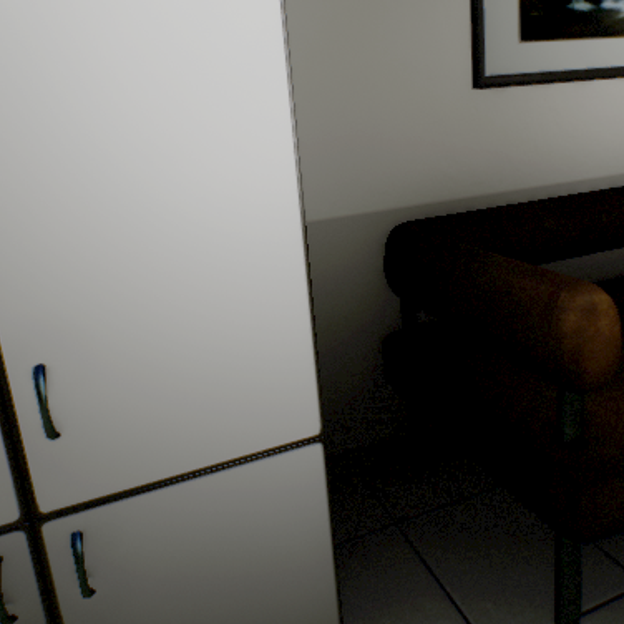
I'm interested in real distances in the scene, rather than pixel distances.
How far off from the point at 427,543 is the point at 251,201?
1308mm

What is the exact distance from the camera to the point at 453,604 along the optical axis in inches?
62.7

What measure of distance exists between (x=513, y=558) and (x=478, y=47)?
167 cm

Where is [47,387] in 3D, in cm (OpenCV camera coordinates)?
(-49, 13, 101)

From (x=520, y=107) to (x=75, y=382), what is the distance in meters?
1.78

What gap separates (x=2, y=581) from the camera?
3.58 ft

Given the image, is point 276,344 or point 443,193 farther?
point 443,193

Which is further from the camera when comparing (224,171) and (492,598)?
(492,598)

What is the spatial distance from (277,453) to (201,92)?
2.54 feet

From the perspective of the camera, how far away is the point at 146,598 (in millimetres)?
1213

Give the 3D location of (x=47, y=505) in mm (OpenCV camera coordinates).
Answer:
(-507, 359, 1076)

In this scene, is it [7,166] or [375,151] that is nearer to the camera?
[7,166]

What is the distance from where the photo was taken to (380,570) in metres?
1.72

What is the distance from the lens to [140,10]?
0.86 metres

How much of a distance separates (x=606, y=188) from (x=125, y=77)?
6.69ft

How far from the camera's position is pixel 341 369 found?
2.00 meters

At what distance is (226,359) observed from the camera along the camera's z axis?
1111 mm

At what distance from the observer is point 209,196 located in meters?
1.00

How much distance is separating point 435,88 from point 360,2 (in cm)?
40

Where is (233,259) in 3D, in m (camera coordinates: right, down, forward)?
(-0.16, -0.11, 1.05)

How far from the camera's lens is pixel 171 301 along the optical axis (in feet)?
3.40

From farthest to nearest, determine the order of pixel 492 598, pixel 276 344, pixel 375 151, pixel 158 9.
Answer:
1. pixel 375 151
2. pixel 492 598
3. pixel 276 344
4. pixel 158 9

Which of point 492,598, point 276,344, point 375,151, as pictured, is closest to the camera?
point 276,344
